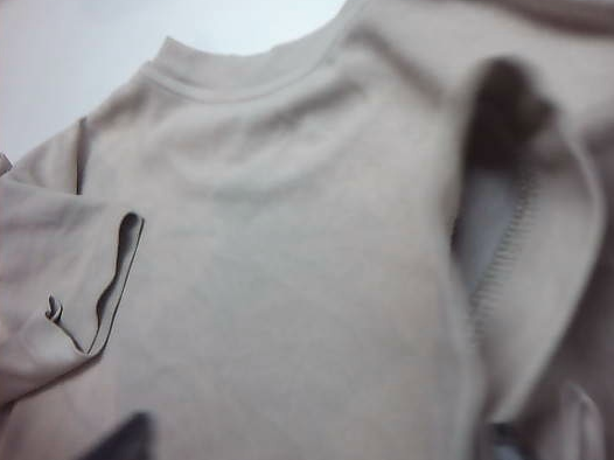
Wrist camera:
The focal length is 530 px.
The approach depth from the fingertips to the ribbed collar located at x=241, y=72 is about 0.230 m.
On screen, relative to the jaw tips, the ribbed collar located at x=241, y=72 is higher.
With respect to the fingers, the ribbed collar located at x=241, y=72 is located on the left.
